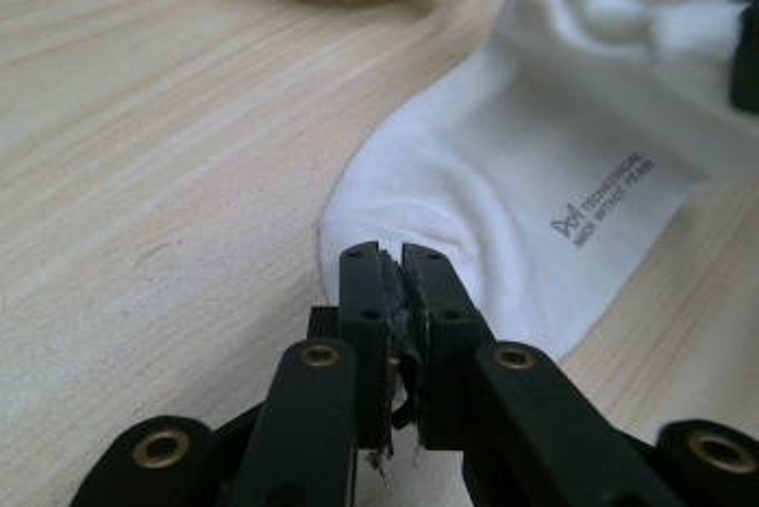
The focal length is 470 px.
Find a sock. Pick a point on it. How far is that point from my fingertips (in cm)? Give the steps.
Where the fingertips would meet: at (390, 292), depth: about 11.4 cm
Sock: at (531, 170), depth: about 12.9 cm
Ahead = object depth - fingertip depth = 12.9 - 11.4 = 1.5 cm
Right of the fingertips: about 4.0 cm
Down from the fingertips: about -3.2 cm
Straight-line distance = sqrt(ahead^2 + right^2 + down^2) = sqrt(1.5^2 + 4.0^2 + (-3.2)^2) = 5.3 cm
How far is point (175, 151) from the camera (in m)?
0.126
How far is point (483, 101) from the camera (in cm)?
13.4
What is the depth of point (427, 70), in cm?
15.6
